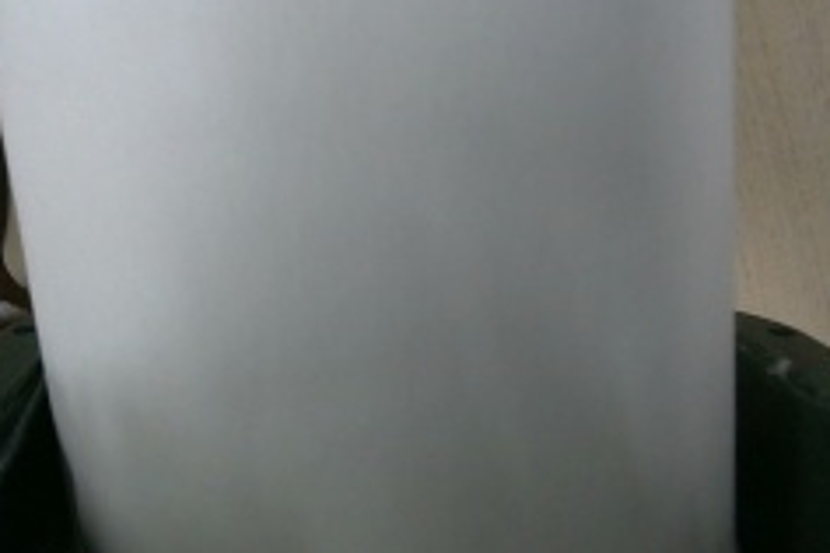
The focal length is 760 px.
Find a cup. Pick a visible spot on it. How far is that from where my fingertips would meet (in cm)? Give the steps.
Where the fingertips would meet: pixel (394, 341), depth ≈ 11.4 cm
Cup: pixel (376, 274), depth ≈ 5.5 cm
Ahead = object depth - fingertip depth = 5.5 - 11.4 = -5.9 cm
Right of the fingertips ≈ -0.6 cm
Down from the fingertips ≈ -0.9 cm
Straight-line distance = √(ahead² + right² + down²) = √((-5.9)² + (-0.6)² + (-0.9)²) = 6.0 cm
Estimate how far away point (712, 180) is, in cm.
6.1
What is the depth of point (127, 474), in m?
0.065
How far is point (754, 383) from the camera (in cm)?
7.6
